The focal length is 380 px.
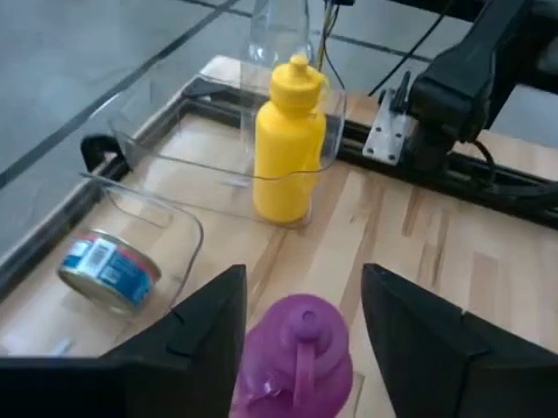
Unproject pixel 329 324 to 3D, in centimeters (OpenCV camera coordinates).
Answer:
(2.5, 5.7, 18.7)

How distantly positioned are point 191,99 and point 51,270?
324mm

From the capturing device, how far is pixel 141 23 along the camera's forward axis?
2619mm

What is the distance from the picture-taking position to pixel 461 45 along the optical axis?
1.414 feet

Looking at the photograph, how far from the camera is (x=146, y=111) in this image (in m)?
0.505

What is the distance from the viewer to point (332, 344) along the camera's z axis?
18.9 centimetres

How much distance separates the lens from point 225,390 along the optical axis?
7.9 centimetres

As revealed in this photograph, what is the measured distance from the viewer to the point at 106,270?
31.5cm

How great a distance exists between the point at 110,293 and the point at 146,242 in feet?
0.395

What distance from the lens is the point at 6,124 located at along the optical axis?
1843mm

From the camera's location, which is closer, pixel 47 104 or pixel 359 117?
pixel 359 117

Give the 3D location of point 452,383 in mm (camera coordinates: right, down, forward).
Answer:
(30, 30, 64)

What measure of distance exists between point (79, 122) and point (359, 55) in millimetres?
1774

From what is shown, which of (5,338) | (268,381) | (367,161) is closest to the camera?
(268,381)

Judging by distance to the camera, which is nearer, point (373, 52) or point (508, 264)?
point (508, 264)

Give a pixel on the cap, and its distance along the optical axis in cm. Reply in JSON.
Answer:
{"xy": [302, 316], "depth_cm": 18.5}

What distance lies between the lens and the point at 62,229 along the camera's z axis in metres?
0.424

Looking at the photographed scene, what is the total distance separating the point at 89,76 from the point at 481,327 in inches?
98.96
